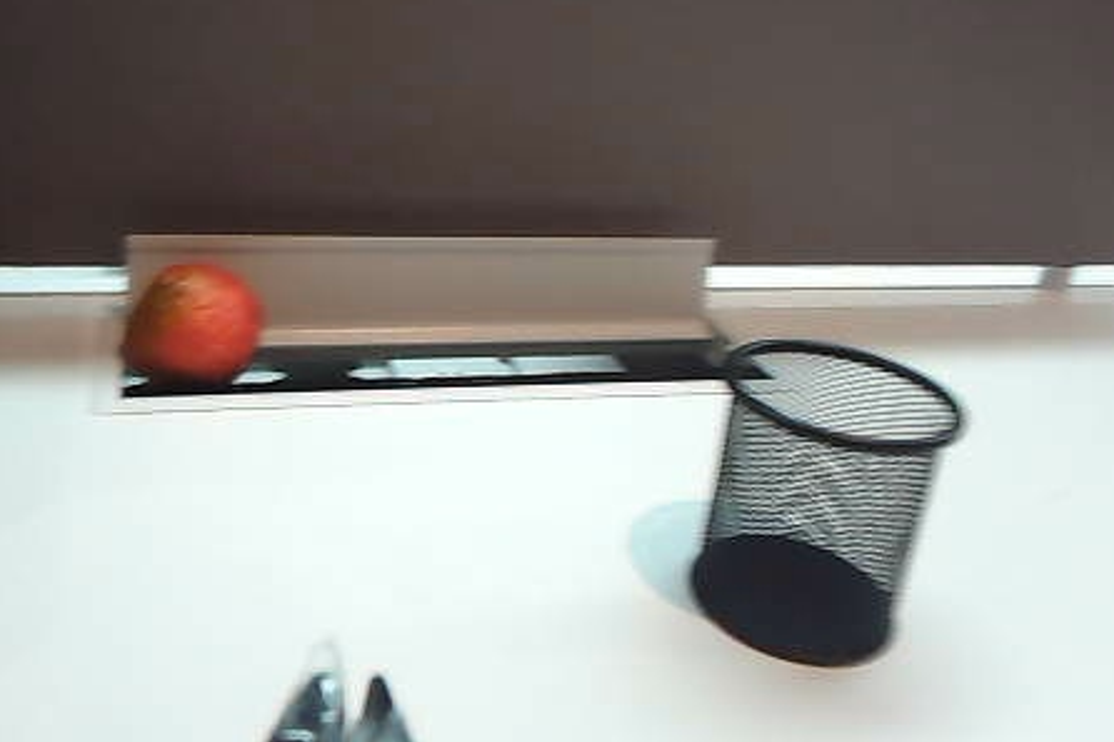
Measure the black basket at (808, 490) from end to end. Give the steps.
Real size: about 13.0 cm
Opposite edges: (757, 648), (859, 351)
Size in pixels = sqrt((859 - 757)^2 + (648 - 351)^2) = 314 px
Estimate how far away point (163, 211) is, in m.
0.676
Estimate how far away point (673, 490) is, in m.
0.548
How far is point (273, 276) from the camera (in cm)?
67.1
